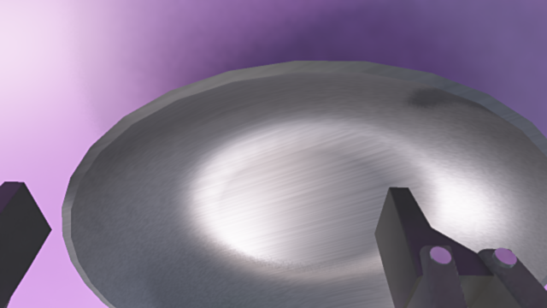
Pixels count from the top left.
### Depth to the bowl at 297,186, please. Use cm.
15.7 cm

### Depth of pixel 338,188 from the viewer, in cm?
15.7 cm

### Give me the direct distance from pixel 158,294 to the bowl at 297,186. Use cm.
9.1 cm

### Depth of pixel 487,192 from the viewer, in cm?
13.8 cm

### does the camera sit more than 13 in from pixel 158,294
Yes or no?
no

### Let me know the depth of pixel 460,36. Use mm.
117 mm

